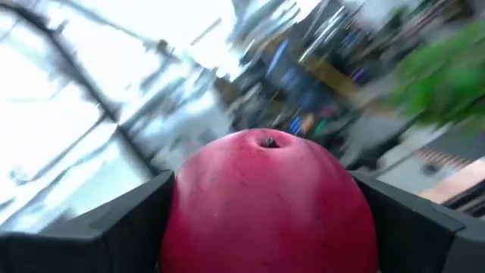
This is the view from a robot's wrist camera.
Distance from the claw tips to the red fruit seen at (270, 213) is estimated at 4 centimeters.
